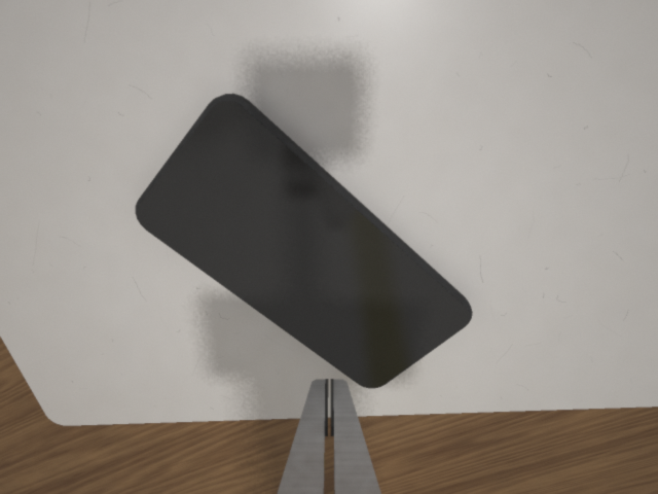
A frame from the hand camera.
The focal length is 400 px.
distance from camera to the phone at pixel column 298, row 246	181 millimeters
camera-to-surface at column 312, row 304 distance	195 millimeters
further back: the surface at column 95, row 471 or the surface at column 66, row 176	the surface at column 95, row 471
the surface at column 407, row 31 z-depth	148 millimeters
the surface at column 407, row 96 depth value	158 millimeters
